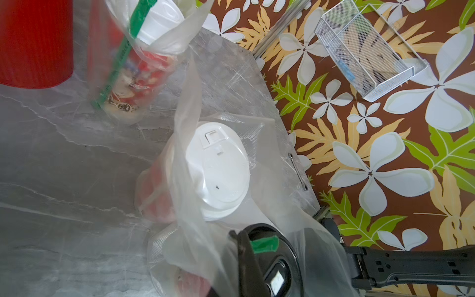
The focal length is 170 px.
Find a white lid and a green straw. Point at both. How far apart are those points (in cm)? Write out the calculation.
White lid: pixel (216, 156), depth: about 14.9 cm
Green straw: pixel (141, 11), depth: about 15.0 cm
Gap in the image plane: about 13.9 cm
Depth gap = 15.0 - 14.9 = 0.1 cm
Total distance = sqrt(gap in the image plane^2 + depth gap^2) = sqrt(13.9^2 + 0.1^2) = 13.9 cm
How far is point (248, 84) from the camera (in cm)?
64.8
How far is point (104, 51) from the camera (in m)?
0.20
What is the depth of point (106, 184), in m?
0.24
